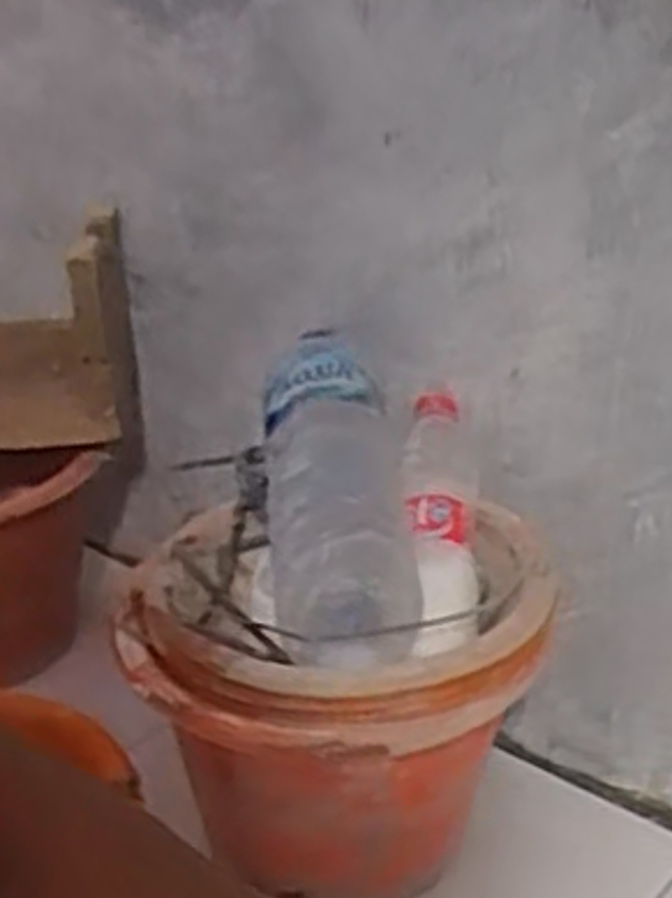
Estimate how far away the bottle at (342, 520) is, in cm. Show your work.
Opposite edges: (320, 331), (353, 667)
True size ≈ 21.0 cm
Size in pixels = √((353 - 320)² + (667 - 331)²) = 338 px
Focal length ≈ 1310 px
Distance = focal length × true size / size in pixels = 1310 × 21.0 / 338 = 81.4 cm
